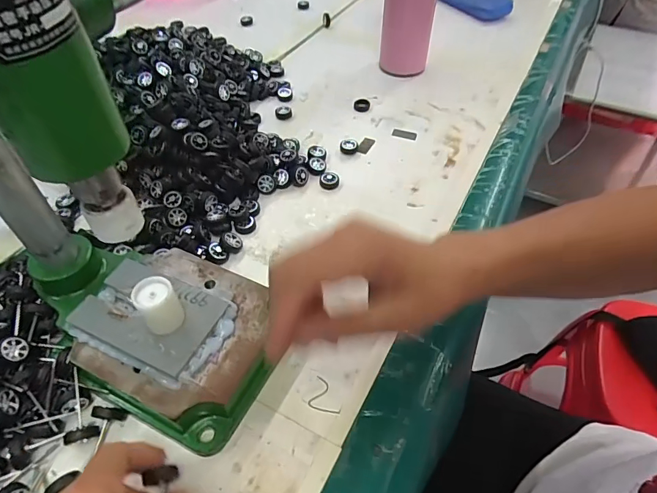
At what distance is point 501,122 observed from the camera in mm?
511

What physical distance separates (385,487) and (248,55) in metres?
0.566

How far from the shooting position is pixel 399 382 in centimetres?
31.0

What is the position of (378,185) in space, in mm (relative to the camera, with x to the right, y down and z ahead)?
(51, -62, 443)

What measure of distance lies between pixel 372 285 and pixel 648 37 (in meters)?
1.757

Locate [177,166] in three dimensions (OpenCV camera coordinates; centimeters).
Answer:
(-15.1, -8.0, 43.2)

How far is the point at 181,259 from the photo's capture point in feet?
1.125

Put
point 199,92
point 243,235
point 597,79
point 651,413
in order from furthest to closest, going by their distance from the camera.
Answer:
point 597,79
point 651,413
point 199,92
point 243,235

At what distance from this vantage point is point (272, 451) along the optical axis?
279 millimetres

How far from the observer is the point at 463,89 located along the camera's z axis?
0.567m

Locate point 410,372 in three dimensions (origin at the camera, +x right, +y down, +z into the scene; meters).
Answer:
(0.060, 0.091, 0.315)

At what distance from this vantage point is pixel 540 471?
405 millimetres

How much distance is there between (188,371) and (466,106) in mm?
446

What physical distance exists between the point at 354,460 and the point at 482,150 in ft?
1.162

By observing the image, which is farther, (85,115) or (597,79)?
(597,79)

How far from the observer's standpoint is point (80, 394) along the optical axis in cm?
28.8

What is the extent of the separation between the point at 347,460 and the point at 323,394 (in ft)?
0.149

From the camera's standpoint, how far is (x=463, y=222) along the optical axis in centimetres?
41.5

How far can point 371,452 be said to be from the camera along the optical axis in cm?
27.8

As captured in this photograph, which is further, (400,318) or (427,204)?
(427,204)

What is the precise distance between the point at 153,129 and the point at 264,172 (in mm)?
116

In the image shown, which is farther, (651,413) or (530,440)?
(651,413)

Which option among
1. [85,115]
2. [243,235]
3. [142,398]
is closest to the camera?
[85,115]
